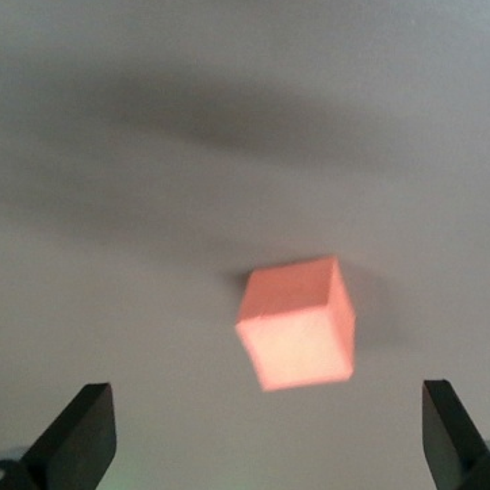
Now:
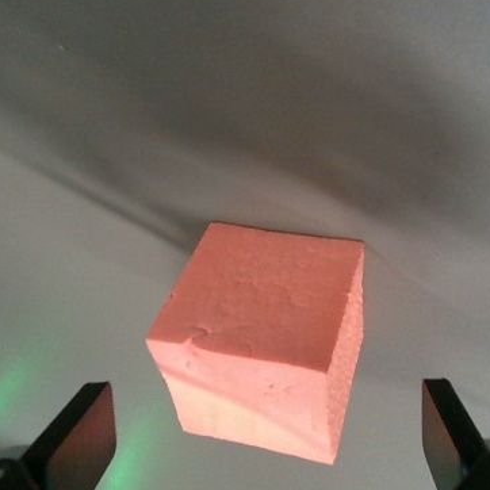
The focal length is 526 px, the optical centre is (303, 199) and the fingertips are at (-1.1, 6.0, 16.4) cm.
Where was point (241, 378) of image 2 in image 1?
[288, 330]
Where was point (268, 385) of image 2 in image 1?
[302, 326]
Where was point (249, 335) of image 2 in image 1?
[286, 304]
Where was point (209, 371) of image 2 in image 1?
[272, 332]
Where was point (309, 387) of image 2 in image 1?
[322, 321]
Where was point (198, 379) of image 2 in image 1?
[268, 340]
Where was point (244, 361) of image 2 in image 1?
[287, 317]
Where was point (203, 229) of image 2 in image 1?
[248, 276]
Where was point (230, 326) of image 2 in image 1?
[277, 305]
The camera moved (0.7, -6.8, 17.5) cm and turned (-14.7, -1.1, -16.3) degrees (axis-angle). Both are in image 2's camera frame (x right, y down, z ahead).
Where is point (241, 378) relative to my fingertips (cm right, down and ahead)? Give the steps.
In image 1: (288, 330)
Lens distortion: small
Corrected for the turn = (288, 330) rotated by (14.7, 1.1, 16.3) degrees = (282, 186)
Disparity in y = 186 - 378 = -192 px
Pixels from centre = 186 - 199 = -13 px
Depth = (focal length · move down - pixels from centre · move ahead) / disparity = (526 · (-6.8) - (-13) · 17.5) / (-192) = (-3576.8 - (-227.5)) / (-192) = -3349.3 / (-192) = 17.4 cm
Right of the camera = (x - centre x) · depth / focal length = (241 - 303) · 17.4 / 526 = -2.1 cm
Down from the camera = (y - centre y) · depth / focal length = (378 - 199) · 17.4 / 526 = 5.9 cm
Offset = (right, down, depth) - fingertips = (-2.1, 5.9, 17.4) - (-1.1, 6.0, 16.4) = (-1.0, -0.1, 1.0) cm
Would closing now pinch that exact spot? maybe
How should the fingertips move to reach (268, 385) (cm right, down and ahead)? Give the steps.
In image 1: (302, 326)
Lens distortion: small
Corrected for the turn = (302, 326) rotated by (14.7, 1.1, 16.3) degrees = (296, 187)
Disparity in y = 187 - 385 = -198 px
Pixels from centre = 187 - 199 = -12 px
Depth = (focal length · move down - pixels from centre · move ahead) / disparity = (526 · (-6.8) - (-12) · 17.5) / (-198) = (-3576.8 - (-210)) / (-198) = -3366.8 / (-198) = 17.0 cm
Right of the camera = (x - centre x) · depth / focal length = (268 - 303) · 17.0 / 526 = -1.1 cm
Down from the camera = (y - centre y) · depth / focal length = (385 - 199) · 17.0 / 526 = 6.0 cm
Offset = (right, down, depth) - fingertips = (-1.1, 6.0, 17.0) - (-1.1, 6.0, 16.4) = (0.0, 0.0, 0.6) cm
Would closing now pinch that exact spot? maybe
